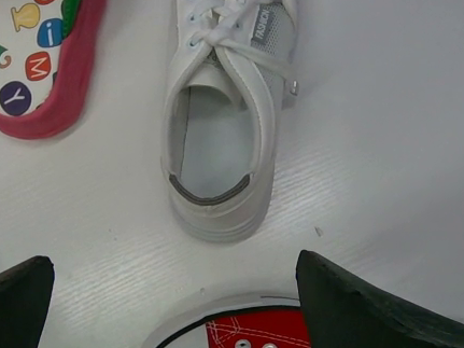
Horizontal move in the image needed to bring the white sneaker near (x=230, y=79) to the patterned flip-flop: left.
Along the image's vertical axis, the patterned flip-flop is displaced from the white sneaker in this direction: up.
